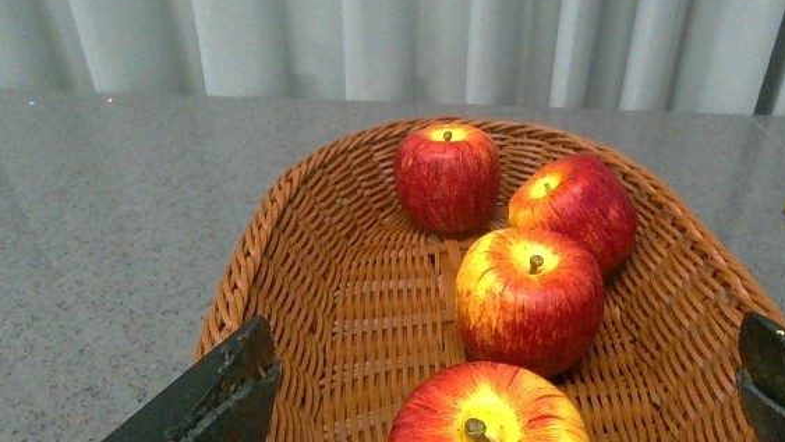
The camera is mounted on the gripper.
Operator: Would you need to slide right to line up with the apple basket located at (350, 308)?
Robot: no
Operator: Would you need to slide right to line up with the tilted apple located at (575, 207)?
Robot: yes
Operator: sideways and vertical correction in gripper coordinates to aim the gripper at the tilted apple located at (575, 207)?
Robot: right 0.059 meters; down 0.077 meters
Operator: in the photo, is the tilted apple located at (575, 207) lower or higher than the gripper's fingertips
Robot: higher
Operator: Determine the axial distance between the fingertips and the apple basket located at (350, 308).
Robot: 0.168 meters
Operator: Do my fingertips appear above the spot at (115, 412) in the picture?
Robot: yes
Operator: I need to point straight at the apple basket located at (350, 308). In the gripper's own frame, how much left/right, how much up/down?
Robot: left 0.063 meters; down 0.140 meters
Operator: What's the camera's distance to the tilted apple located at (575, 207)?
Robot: 0.291 meters
